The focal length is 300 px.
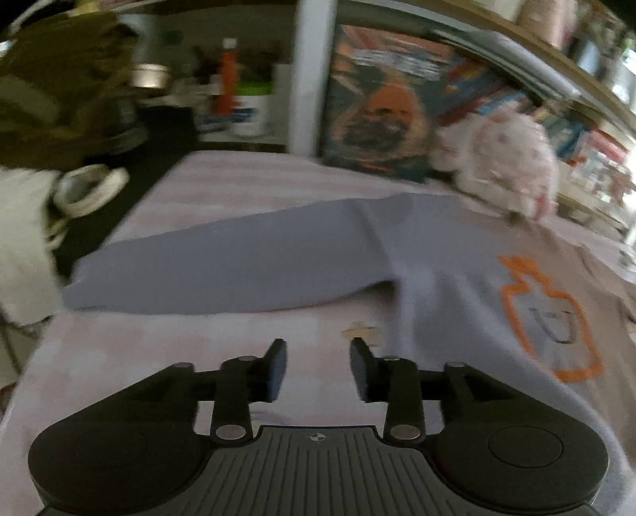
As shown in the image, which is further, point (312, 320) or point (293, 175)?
point (293, 175)

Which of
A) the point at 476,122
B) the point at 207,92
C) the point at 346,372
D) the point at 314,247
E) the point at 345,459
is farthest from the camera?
the point at 207,92

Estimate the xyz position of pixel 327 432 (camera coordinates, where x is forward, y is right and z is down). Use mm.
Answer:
(61, 2, 36)

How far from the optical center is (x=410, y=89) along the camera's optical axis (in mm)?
355

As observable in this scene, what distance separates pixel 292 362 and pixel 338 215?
19.1 centimetres

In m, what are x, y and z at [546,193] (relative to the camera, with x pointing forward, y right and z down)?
(0.381, 0.385, -0.135)

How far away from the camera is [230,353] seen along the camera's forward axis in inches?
7.64

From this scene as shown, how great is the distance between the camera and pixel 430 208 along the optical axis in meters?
0.351

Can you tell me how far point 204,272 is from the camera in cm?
24.6

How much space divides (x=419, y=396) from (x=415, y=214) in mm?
292

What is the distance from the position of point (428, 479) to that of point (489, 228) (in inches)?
15.56

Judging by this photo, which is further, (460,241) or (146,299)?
(460,241)

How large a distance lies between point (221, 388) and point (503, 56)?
0.582 m

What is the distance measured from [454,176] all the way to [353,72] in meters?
0.231

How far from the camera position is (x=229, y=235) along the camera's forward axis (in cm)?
28.8

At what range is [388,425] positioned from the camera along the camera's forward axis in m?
0.063

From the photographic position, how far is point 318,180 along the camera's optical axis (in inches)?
15.61

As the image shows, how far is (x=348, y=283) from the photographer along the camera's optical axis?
253mm

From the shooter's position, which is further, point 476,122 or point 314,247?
point 476,122

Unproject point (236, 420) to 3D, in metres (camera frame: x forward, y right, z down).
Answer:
(0.064, -0.020, 0.036)

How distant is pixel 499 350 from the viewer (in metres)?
0.208

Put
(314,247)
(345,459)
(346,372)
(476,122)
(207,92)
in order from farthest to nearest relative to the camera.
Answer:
1. (207,92)
2. (476,122)
3. (314,247)
4. (346,372)
5. (345,459)

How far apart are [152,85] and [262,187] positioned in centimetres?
31.3
